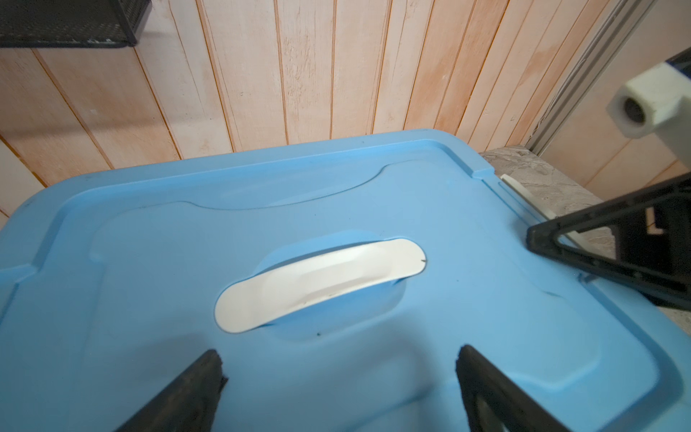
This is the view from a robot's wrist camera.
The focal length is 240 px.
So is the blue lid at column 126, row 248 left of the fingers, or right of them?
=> Confirmed: left.
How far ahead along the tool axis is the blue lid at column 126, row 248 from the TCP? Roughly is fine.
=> Around 5 centimeters forward.
